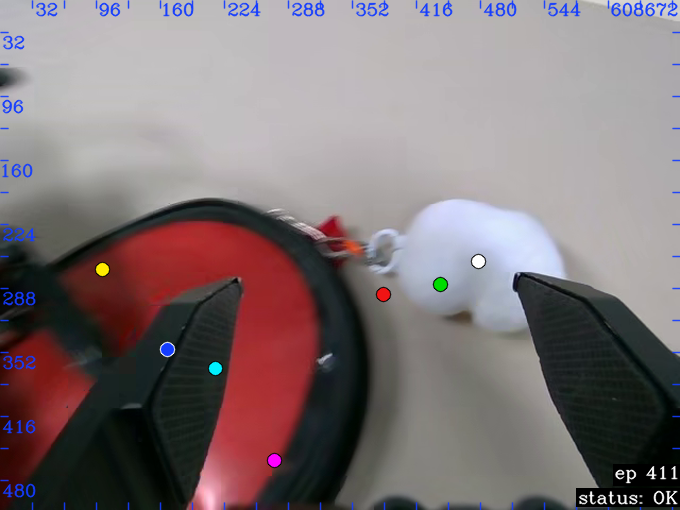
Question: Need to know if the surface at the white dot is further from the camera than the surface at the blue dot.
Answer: yes

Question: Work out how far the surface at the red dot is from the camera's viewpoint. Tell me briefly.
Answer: It's roughly 20.6 cm from the lens.

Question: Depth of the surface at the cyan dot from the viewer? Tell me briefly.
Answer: 8.4 cm, roughly.

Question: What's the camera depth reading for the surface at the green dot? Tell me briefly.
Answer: Estimated at 17.6 cm.

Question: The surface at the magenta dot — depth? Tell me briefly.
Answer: It's 14.7 cm away.

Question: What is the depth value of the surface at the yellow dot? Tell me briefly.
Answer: 21.3 cm.

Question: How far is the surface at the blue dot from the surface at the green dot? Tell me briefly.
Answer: About 13.0 cm apart.

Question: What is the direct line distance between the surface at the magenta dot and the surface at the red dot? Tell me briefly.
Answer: 9.1 cm or so.

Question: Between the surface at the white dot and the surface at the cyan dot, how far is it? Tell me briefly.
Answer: Approximately 11.7 cm.

